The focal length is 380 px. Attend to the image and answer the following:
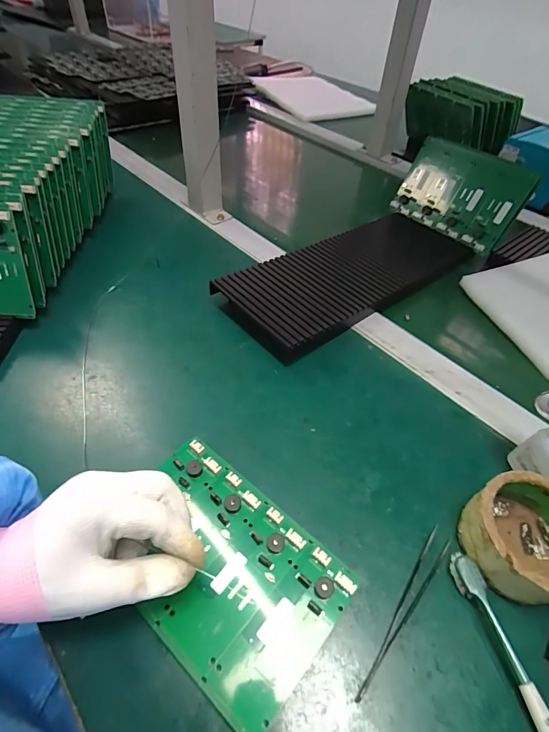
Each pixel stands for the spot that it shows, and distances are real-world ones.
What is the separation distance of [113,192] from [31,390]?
1.384 feet

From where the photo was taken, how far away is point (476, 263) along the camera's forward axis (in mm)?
580

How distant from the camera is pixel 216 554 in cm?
28.5

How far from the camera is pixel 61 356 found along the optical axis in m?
0.42

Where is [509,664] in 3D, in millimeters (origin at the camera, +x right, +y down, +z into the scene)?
(156, 199, 251)

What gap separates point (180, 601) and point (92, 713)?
3.00 inches

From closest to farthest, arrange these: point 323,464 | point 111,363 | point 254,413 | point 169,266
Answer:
point 323,464 < point 254,413 < point 111,363 < point 169,266

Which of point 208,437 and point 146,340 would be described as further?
point 146,340

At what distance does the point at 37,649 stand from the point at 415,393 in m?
0.44

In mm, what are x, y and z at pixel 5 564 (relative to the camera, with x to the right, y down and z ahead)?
(-145, 107, 202)

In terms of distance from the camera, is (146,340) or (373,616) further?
(146,340)

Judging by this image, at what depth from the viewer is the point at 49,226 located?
46.3 cm

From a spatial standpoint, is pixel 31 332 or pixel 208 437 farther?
pixel 31 332

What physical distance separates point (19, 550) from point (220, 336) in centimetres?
29.4

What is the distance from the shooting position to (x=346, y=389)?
0.41 m

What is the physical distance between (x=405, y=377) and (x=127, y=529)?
1.041 ft

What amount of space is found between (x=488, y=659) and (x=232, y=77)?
4.283 ft

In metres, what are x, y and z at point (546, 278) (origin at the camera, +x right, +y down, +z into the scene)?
(0.356, -0.114, 0.505)

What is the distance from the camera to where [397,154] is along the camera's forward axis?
847 mm

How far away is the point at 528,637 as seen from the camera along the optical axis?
0.873ft

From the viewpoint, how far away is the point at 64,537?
0.20 m

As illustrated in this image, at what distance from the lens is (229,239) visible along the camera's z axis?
59.7 cm

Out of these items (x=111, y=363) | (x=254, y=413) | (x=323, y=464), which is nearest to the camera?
(x=323, y=464)
